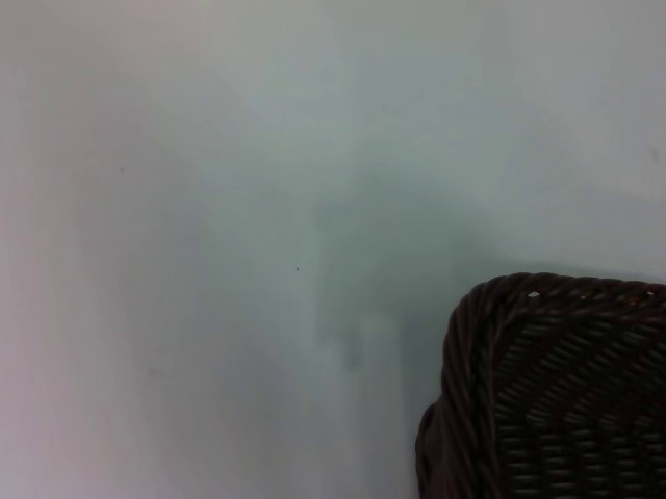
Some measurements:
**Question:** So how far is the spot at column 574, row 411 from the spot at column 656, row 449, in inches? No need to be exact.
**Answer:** 2 inches

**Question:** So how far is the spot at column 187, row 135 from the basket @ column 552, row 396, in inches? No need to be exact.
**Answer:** 9 inches

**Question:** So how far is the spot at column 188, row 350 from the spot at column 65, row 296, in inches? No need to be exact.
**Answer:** 2 inches

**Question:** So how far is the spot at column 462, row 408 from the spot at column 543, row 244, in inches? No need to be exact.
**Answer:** 7 inches

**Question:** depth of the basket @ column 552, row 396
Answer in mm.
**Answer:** 296 millimetres

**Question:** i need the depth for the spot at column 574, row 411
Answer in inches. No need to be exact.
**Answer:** 12 inches

